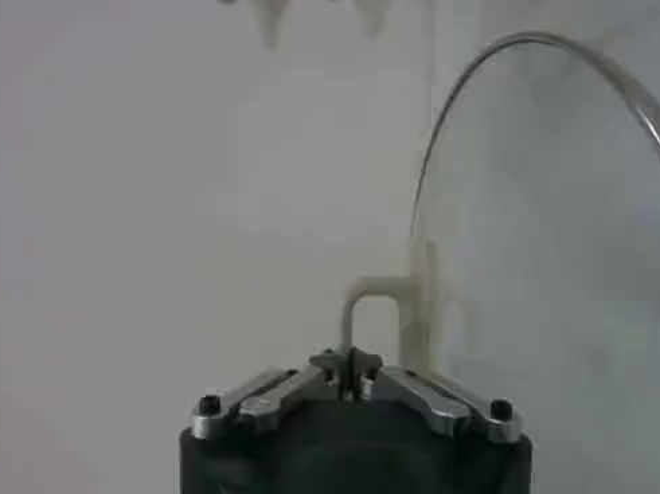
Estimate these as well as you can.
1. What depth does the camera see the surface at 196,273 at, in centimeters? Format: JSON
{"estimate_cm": 60.3}
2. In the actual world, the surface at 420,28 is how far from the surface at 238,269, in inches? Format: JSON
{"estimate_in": 15.4}
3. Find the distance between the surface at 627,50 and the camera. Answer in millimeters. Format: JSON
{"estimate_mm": 245}
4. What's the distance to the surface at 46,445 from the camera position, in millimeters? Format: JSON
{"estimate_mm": 627}
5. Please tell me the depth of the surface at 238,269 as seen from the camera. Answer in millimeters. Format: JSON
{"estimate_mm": 600}
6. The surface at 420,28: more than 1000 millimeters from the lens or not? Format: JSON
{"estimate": false}
